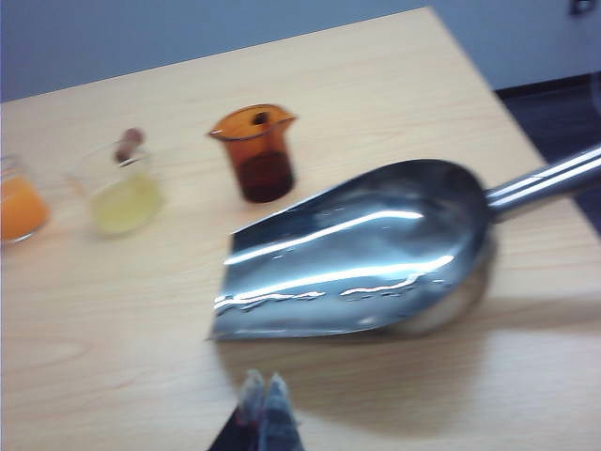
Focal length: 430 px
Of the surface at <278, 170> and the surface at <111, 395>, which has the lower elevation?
the surface at <111, 395>
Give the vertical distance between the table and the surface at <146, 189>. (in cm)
1.8cm
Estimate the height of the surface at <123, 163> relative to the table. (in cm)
3.6cm
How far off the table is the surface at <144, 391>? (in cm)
0.0cm
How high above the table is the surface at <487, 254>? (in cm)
3.5cm
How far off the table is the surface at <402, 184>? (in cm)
3.9cm
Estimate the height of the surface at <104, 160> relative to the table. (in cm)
4.1cm
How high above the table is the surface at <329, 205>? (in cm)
3.1cm
